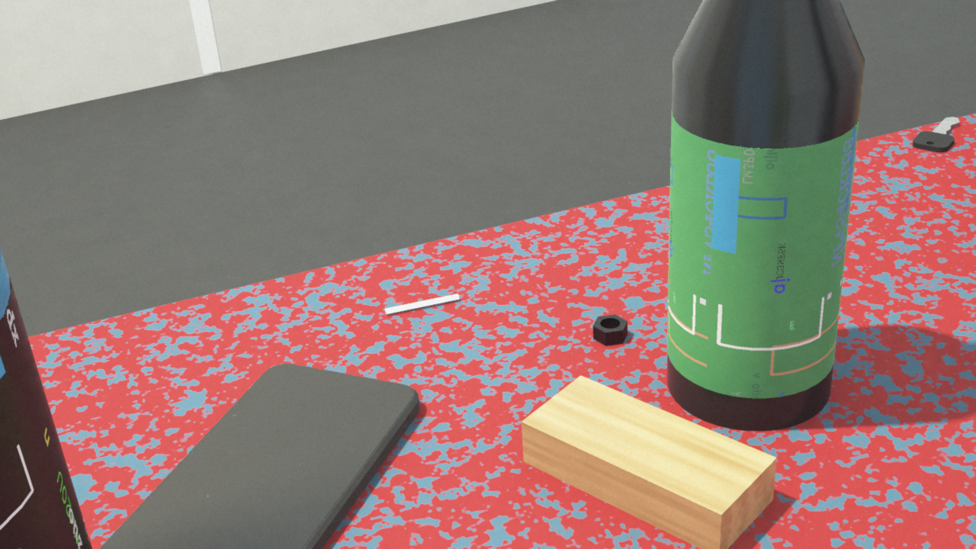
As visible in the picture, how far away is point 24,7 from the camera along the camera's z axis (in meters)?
2.39

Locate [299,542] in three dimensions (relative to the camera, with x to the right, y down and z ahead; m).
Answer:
(-0.062, 0.087, 0.385)

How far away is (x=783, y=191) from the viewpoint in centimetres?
38.4

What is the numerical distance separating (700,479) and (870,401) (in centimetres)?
9.8

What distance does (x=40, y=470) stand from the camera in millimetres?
246

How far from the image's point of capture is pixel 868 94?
2.30m

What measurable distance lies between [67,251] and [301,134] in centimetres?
54.2

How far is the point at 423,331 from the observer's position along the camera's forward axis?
0.51 meters

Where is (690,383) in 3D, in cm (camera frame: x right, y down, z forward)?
(7.5, 4.1, 43.8)

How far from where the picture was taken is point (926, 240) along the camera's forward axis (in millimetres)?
547

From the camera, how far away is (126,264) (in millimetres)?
1878

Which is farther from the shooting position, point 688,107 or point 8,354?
point 688,107

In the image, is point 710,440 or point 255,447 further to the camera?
point 255,447

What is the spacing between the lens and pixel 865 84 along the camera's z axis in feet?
7.69

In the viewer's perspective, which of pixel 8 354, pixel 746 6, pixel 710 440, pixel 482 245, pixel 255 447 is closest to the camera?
pixel 8 354

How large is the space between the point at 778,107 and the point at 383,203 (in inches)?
65.54

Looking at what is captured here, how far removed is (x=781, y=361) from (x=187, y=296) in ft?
4.82

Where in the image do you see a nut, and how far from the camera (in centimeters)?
[610,329], 48.6 centimeters
